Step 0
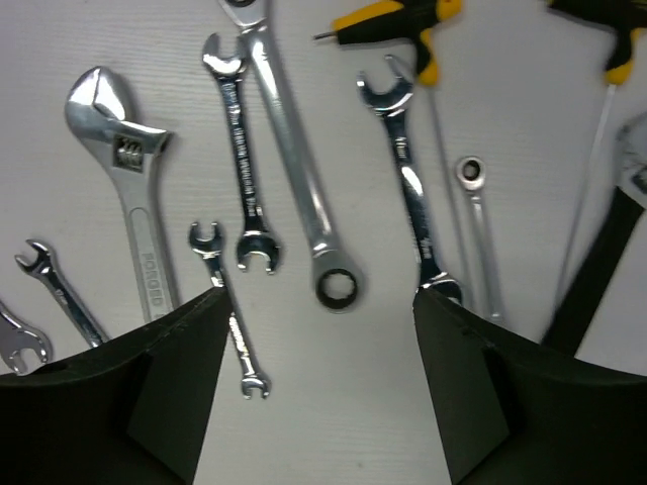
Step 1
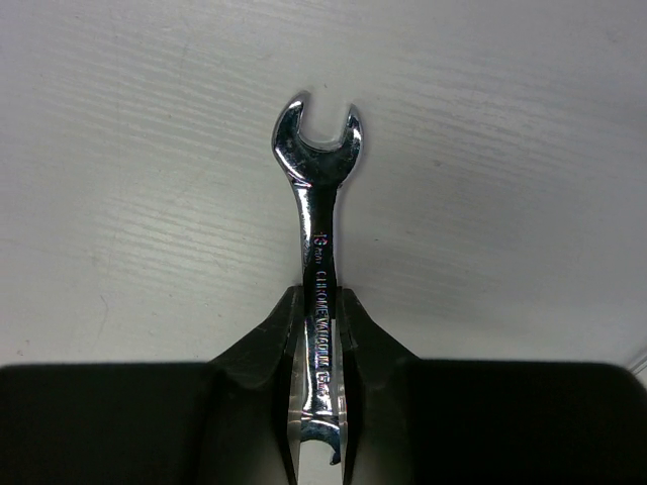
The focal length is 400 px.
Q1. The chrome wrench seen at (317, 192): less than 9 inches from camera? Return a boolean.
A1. true

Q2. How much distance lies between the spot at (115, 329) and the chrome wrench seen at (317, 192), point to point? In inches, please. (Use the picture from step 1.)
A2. Looks like 3.9 inches.

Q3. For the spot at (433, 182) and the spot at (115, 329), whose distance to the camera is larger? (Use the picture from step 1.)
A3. The spot at (115, 329) is further.

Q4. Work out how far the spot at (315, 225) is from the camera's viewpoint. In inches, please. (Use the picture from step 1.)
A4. I'd say 5.3 inches.

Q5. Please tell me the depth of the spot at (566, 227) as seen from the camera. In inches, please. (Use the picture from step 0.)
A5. I'd estimate 10.3 inches.

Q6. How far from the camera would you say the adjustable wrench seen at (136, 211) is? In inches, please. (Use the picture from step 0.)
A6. The camera is 10.5 inches from the adjustable wrench seen at (136, 211).

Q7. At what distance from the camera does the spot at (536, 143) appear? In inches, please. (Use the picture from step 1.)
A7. Depth: 4.9 inches.

